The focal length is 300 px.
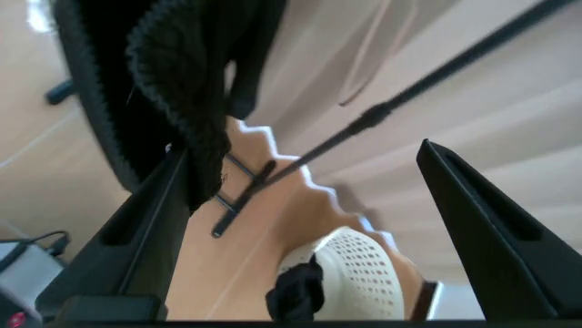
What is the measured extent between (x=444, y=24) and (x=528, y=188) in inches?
19.39

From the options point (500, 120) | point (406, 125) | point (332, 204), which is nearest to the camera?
point (500, 120)

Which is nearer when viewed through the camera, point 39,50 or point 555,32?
point 555,32

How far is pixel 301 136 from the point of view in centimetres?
108.4

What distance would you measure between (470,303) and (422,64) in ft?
3.427

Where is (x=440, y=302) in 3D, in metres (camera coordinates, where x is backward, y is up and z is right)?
(-1.268, -0.609, 0.678)

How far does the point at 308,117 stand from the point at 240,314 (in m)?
0.740

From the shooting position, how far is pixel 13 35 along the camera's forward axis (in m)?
0.994

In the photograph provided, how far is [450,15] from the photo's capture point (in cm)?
53.0

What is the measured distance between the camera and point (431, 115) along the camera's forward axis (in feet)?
2.441

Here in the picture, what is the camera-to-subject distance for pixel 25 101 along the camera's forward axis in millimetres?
954

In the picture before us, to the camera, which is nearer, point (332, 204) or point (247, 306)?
point (247, 306)

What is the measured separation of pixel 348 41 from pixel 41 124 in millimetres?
1011

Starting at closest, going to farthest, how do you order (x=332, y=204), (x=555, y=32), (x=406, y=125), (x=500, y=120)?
1. (x=555, y=32)
2. (x=500, y=120)
3. (x=406, y=125)
4. (x=332, y=204)

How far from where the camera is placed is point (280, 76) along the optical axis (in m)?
0.935

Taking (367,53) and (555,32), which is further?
(367,53)

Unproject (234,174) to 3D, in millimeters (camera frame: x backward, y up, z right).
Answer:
(-1181, -43, -213)

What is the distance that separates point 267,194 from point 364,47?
27.72 inches

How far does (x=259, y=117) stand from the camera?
3.926 ft

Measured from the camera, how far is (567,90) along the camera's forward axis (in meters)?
0.530

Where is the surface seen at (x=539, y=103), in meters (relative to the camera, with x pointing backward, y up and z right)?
(-0.571, 0.120, 0.505)

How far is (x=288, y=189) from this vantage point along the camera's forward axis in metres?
1.267

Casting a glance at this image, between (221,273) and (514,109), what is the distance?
99.0 cm
